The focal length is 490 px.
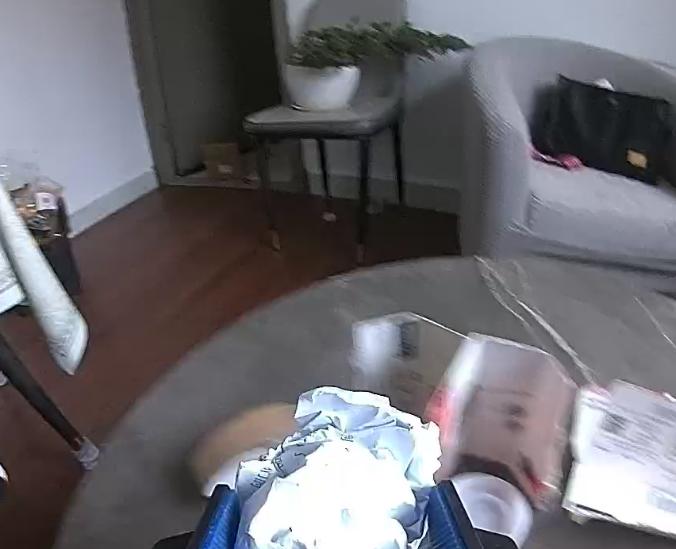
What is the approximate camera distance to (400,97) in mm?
1452

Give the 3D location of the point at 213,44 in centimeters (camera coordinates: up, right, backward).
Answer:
(122.7, -62.6, -229.3)

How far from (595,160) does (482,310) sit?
3.238ft

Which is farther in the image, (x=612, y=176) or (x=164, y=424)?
(x=612, y=176)

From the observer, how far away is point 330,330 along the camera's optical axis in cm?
31.3

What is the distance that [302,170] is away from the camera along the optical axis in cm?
195.4

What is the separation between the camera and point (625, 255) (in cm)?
89.7

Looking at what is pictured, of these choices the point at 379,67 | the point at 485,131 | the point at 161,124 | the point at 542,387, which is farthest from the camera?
the point at 161,124

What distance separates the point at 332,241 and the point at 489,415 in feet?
4.623

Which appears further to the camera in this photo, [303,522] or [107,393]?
[107,393]

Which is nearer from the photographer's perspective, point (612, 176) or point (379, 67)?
point (612, 176)

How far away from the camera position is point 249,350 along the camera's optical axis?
0.302m

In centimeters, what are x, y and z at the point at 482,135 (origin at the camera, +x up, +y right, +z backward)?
(27.6, 27.3, -89.0)

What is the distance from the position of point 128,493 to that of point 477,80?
39.17 inches

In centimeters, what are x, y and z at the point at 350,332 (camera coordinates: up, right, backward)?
(-3.7, 0.8, -31.2)

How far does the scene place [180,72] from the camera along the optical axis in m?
2.215

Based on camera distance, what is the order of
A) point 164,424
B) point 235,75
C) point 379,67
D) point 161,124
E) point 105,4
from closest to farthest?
1. point 164,424
2. point 379,67
3. point 105,4
4. point 161,124
5. point 235,75

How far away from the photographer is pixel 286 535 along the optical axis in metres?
0.091

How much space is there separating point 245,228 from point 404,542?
1.714m

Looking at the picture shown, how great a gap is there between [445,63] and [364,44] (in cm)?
33.7

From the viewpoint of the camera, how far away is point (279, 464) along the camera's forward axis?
0.354ft

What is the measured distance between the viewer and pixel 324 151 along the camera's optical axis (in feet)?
5.727

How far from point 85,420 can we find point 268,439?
961 mm
